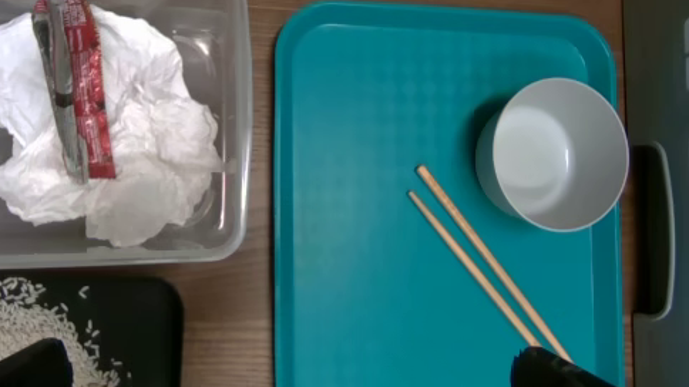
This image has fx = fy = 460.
### Tell me the width of the cup at pixel 553,158 in the real world. (in millimeters) Roughly is fine.
121 millimeters

### How far is the cup at pixel 553,158 from me, looking through this camera in millimeters? Roughly is fine.
407 millimeters

